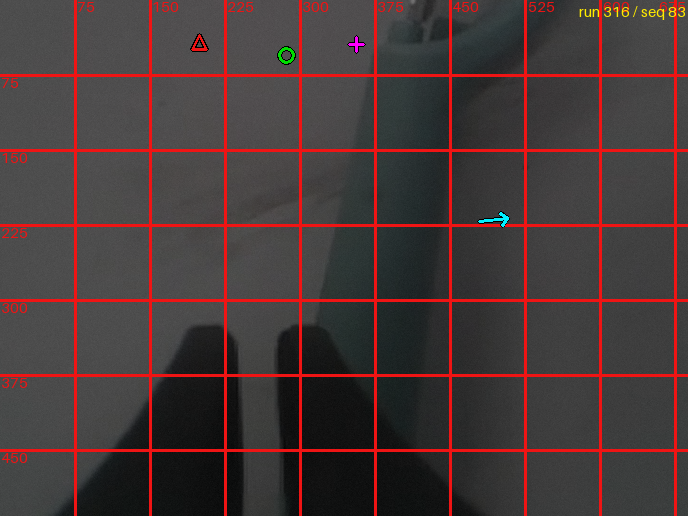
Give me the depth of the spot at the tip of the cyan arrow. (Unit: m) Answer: about 0.19 meters
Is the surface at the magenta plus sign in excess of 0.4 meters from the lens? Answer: no
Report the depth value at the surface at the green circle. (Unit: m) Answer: about 0.18 meters
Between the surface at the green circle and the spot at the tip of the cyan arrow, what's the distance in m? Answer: about 0.06 meters
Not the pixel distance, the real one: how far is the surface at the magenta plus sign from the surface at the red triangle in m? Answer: about 0.03 meters
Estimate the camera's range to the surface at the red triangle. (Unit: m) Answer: about 0.18 meters
